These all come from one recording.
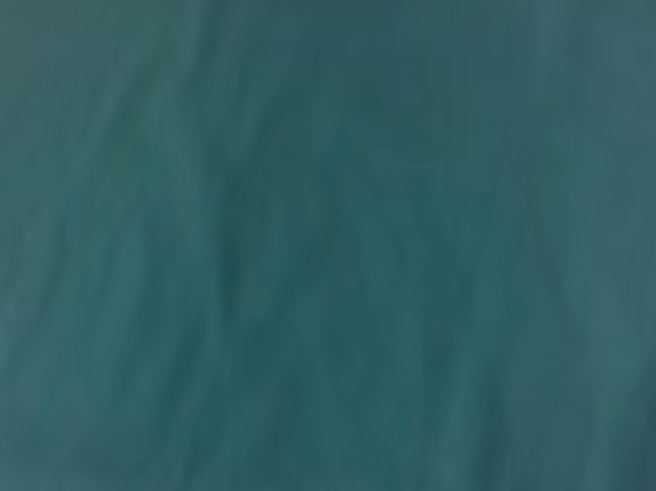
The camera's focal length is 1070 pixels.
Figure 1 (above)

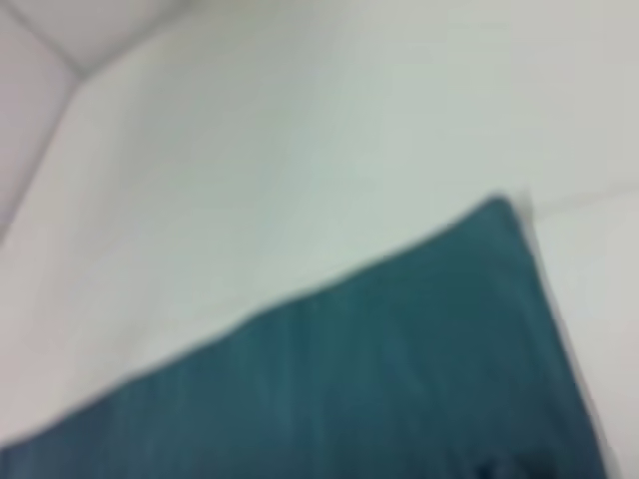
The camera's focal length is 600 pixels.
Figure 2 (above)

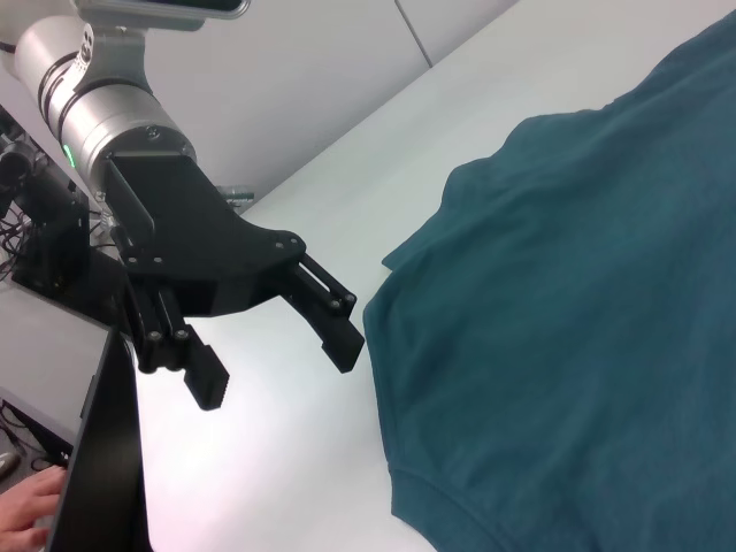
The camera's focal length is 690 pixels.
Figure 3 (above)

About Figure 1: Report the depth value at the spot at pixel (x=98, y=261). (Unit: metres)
about 0.383 meters
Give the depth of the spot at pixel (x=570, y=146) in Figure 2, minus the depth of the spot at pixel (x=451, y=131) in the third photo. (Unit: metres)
-0.256 meters
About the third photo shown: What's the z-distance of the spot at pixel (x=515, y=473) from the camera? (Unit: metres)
about 0.325 meters
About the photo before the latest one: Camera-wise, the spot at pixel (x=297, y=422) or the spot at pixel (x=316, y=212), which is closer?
the spot at pixel (x=297, y=422)
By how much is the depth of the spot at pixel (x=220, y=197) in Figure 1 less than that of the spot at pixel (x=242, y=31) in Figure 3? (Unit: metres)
0.340 meters
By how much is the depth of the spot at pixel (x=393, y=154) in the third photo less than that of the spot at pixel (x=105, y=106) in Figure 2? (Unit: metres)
0.341 meters
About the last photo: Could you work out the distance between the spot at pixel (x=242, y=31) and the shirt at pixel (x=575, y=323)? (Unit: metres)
about 0.501 meters
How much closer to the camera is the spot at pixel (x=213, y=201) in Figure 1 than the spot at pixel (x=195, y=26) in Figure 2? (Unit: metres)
0.588 meters
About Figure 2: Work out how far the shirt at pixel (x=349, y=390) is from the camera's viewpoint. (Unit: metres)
about 0.378 meters
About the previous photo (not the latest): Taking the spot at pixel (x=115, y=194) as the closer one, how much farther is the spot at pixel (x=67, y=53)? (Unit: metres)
about 0.330 meters
